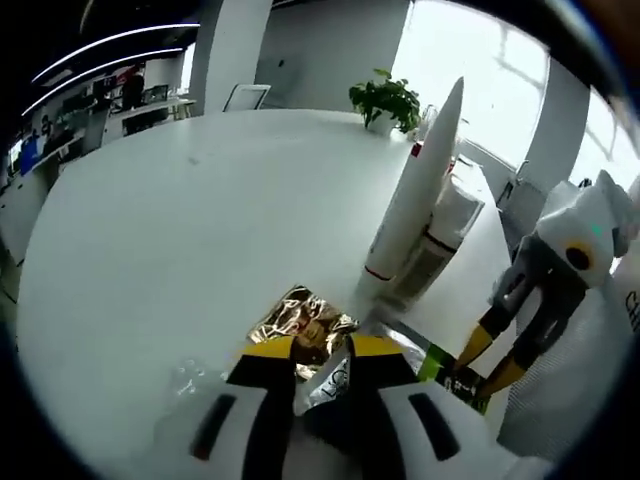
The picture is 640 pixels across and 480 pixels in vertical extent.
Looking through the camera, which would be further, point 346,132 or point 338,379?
point 346,132

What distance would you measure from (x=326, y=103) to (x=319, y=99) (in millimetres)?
128

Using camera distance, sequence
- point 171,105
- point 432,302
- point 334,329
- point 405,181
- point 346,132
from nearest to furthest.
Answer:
point 405,181 → point 334,329 → point 432,302 → point 346,132 → point 171,105

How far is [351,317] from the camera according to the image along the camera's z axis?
16.6 centimetres

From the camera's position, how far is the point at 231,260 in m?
0.186

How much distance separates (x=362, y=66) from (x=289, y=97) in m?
1.201

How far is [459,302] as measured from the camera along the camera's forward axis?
0.196 meters

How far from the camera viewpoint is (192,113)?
2.050 m

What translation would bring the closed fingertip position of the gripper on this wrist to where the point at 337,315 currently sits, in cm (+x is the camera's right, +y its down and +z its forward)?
(1.3, 1.2, 4.0)

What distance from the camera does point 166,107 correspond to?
1.370m

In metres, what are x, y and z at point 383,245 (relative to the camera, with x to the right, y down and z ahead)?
(0.042, 0.004, 0.146)

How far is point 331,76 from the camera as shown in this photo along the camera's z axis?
7.159ft

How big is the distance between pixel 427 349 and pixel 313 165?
1.183 ft

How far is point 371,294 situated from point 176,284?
0.575 feet

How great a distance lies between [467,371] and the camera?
130mm

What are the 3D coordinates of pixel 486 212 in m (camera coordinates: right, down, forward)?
(0.445, -0.073, 0.449)

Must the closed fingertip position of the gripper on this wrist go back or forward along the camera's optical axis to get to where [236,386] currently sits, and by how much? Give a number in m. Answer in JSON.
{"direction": "back", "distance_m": 0.069}

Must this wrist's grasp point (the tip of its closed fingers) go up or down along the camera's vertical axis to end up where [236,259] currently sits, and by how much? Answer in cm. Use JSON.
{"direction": "up", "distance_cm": 3.1}

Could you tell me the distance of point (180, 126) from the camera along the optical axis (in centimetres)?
55.8

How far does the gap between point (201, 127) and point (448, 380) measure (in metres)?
0.835

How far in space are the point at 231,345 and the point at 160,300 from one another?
0.253ft

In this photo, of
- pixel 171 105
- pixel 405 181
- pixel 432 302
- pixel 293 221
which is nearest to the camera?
pixel 405 181

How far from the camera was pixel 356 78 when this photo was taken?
2060 millimetres

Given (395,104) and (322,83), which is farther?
(322,83)

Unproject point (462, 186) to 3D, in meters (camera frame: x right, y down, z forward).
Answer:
(0.091, -0.035, 0.114)

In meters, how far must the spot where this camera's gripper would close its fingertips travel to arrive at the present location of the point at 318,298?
0.049
